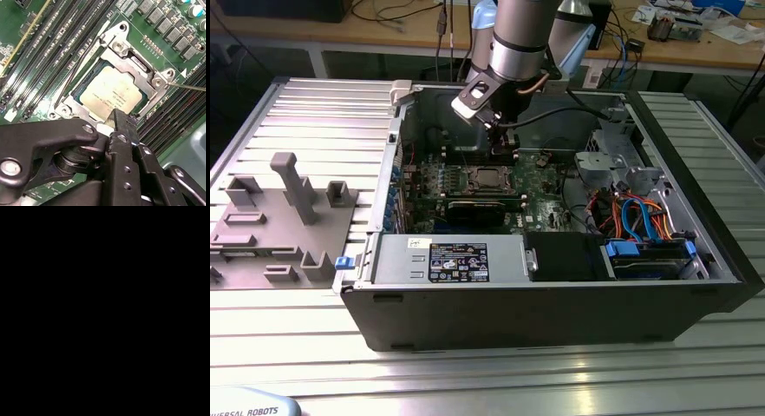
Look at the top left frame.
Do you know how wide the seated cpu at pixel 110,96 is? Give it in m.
0.051 m

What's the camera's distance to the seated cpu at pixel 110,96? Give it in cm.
19.4 cm

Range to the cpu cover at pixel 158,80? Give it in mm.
192 mm

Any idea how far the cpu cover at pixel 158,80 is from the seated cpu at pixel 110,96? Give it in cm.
4.3 cm

